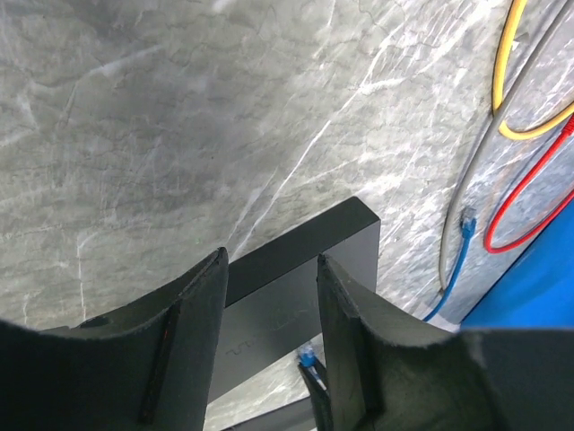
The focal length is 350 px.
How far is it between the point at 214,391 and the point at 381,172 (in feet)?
0.61

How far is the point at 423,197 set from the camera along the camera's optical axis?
276 millimetres

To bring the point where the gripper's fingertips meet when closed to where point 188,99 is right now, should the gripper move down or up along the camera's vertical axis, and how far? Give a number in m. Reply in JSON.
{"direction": "up", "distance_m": 0.064}

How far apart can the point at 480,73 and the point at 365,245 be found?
0.422 feet

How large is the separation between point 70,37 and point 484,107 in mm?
247

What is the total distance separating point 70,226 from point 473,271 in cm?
47.6

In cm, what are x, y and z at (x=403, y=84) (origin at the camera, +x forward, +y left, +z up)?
(18.9, -6.4, 7.2)

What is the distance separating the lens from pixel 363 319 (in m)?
0.08

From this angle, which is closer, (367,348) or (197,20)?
(367,348)

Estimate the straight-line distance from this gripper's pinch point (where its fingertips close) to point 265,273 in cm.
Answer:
5.0

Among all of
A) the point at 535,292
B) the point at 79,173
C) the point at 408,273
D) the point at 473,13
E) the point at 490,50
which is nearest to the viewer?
the point at 79,173

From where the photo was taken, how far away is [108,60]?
114mm

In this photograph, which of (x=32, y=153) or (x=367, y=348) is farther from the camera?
(x=32, y=153)

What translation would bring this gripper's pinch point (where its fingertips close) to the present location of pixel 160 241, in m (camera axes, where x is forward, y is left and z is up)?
(0.022, 0.055, 0.006)

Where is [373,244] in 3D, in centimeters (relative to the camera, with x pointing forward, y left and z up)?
(22.6, -5.6, -1.7)

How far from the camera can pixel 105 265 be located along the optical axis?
6.43 inches

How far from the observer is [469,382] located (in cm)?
3.3

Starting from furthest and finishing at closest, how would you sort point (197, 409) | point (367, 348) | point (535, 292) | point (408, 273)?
1. point (535, 292)
2. point (408, 273)
3. point (197, 409)
4. point (367, 348)

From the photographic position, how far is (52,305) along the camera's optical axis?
6.39 inches

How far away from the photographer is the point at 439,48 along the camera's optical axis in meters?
0.19

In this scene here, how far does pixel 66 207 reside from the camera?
138 mm

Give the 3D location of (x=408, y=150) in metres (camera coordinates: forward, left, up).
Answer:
(0.228, -0.080, 0.044)

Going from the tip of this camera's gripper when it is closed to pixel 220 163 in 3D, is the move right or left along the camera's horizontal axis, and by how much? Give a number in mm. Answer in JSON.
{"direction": "left", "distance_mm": 24}

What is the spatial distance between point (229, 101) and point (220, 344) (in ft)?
0.45

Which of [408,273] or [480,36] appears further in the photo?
[408,273]

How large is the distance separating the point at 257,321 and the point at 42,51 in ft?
0.55

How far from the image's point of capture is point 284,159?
17.9cm
